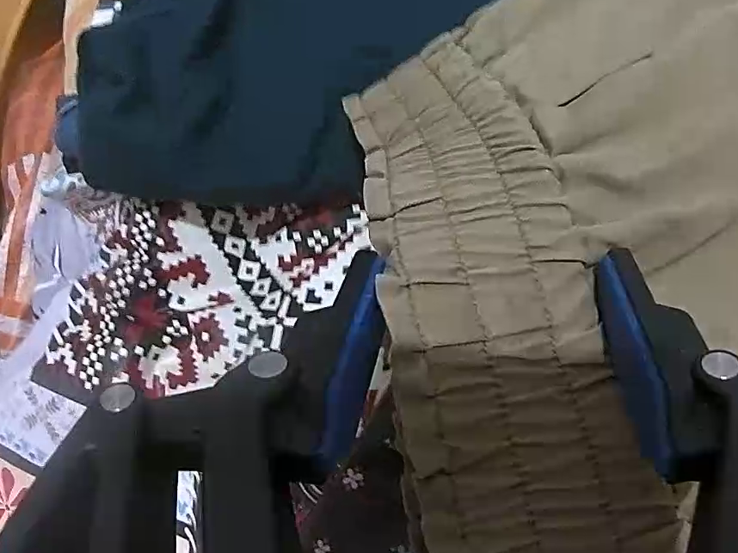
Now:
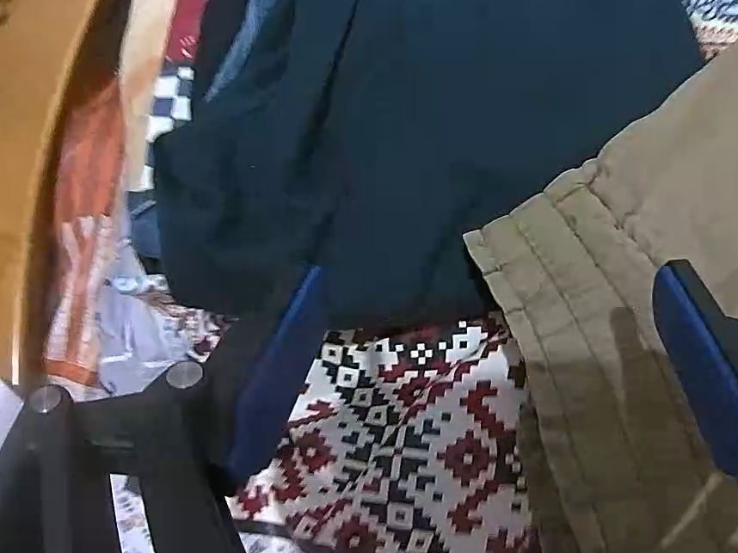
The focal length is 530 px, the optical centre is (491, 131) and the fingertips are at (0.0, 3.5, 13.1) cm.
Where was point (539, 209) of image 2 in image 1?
[410, 68]
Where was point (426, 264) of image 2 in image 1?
[313, 142]
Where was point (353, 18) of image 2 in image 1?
out of view
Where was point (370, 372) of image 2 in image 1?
[270, 264]
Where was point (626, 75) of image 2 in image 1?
out of view
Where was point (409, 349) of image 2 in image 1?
[306, 237]
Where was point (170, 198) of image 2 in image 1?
[88, 88]
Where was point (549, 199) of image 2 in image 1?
[419, 59]
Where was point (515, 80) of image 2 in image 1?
out of view
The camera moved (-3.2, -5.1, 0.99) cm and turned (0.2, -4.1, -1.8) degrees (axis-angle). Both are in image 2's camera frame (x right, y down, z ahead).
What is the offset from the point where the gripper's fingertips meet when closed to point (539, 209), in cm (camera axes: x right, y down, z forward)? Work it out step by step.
Match in image 1: (410, 68)
Lens distortion: small
Corrected for the turn = (410, 68) rotated by (-0.2, 4.1, 1.8) degrees = (450, 68)
Shift in y = 68 - 209 = -141 px
Pixels from centre = 68 - 131 = -63 px
Depth = (focal length · move down - pixels from centre · move ahead) / shift = (530 · (-5.1) - (-63) · 0.99) / (-141) = (-2703 - (-62.37)) / (-141) = -2640.63 / (-141) = 18.7 cm
Right of the camera = (x - centre x) · depth / focal length = (539 - 491) · 18.7 / 530 = 1.7 cm
Down from the camera = (y - centre y) · depth / focal length = (209 - 131) · 18.7 / 530 = 2.8 cm
From the fingertips = (right, down, depth) - fingertips = (1.7, 2.8, 18.7) - (0.0, 3.5, 13.1) = (1.7, -0.7, 5.6) cm
Between the fingers? no
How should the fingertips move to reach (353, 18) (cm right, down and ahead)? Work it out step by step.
Match in image 1: out of view, so can't triangulate
Estimated depth ≈ 23.0 cm
Right of the camera ≈ -6.2 cm
Down from the camera ≈ -5.1 cm
From the fingertips = (right, down, depth) - fingertips = (-6.2, -5.1, 23.0) - (0.0, 3.5, 13.1) = (-6.2, -8.6, 9.9) cm
Between the fingers? no
